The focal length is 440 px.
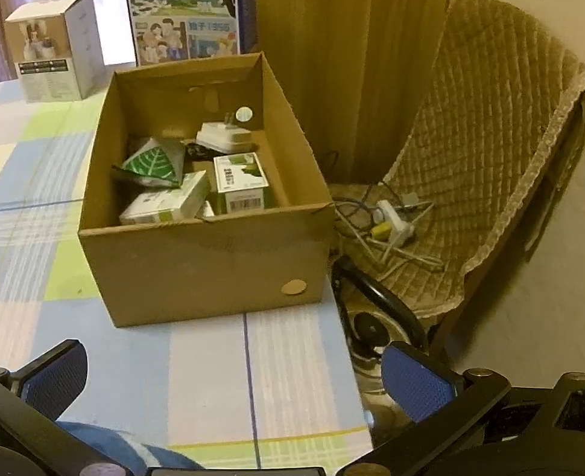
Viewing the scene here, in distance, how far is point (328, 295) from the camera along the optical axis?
0.462 metres

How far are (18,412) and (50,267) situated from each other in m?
0.468

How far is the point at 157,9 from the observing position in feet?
2.348

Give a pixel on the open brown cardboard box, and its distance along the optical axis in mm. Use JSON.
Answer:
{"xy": [206, 266], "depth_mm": 384}

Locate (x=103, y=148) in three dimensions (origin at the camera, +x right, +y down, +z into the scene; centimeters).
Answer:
(-20.4, -9.8, 45.8)

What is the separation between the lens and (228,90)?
0.616 m

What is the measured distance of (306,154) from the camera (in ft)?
1.463

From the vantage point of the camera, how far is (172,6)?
70.7cm

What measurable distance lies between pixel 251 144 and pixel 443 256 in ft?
1.672

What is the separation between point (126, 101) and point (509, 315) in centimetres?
83.8

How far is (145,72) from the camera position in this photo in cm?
56.5

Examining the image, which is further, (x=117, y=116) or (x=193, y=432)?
(x=117, y=116)

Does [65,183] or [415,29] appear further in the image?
[415,29]

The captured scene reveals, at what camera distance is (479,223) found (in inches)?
31.93

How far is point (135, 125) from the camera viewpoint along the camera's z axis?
62.0 centimetres

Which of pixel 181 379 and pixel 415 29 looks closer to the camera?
pixel 181 379

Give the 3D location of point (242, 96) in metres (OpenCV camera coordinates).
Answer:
(-0.068, -0.203, 0.629)

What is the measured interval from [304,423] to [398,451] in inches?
12.75
